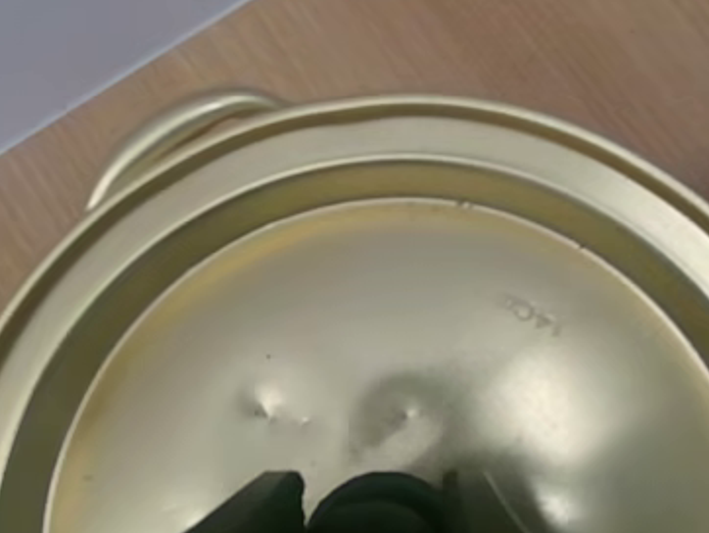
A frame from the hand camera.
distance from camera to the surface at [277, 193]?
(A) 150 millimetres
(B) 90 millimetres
(A)
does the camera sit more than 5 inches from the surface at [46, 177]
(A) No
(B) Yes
(B)
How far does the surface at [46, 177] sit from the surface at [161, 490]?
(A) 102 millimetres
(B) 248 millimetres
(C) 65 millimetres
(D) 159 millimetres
(D)
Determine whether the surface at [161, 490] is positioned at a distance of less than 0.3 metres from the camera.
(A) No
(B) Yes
(B)
